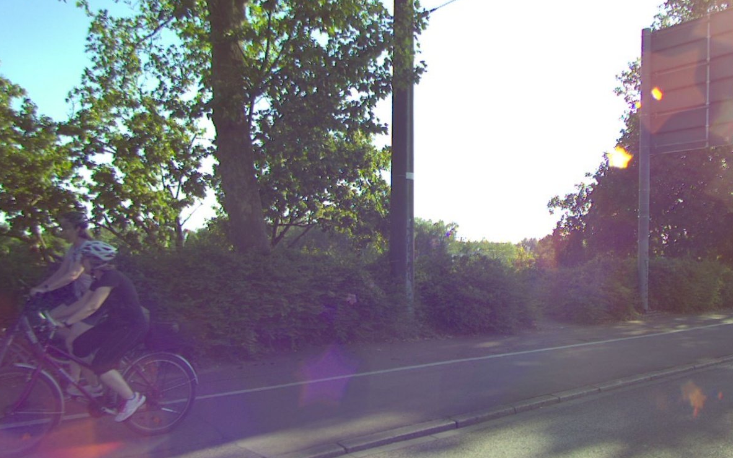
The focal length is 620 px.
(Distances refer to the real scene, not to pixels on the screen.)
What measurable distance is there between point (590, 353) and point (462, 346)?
2.01 meters

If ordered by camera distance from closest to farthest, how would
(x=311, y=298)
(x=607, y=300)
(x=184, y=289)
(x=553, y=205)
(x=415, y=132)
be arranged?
(x=184, y=289) < (x=311, y=298) < (x=415, y=132) < (x=607, y=300) < (x=553, y=205)

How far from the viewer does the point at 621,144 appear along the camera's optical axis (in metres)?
27.7

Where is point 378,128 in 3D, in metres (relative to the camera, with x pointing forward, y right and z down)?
(9.86, 0.21, -1.52)

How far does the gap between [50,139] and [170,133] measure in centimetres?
459

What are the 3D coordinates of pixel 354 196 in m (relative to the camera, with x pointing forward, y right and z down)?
(18.79, -0.34, -0.95)

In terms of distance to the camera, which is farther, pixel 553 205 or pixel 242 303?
pixel 553 205

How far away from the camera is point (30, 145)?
12897 mm

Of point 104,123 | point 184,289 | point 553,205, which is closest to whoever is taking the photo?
point 184,289

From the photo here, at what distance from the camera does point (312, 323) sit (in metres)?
9.28

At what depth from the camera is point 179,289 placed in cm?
858

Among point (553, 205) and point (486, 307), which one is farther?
point (553, 205)

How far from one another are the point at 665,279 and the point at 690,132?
417 cm

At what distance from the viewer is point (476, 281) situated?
40.8 feet

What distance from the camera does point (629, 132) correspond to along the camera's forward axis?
27428 millimetres

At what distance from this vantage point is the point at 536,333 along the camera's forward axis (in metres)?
11.7

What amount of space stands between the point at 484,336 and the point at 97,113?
1216 cm

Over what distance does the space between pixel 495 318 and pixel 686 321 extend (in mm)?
5515

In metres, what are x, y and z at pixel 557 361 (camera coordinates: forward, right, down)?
(8.64, 2.75, 1.82)

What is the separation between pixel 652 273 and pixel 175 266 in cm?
1467

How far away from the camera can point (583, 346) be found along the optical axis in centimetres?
1015

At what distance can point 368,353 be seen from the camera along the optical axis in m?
8.88

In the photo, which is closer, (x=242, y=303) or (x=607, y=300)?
(x=242, y=303)
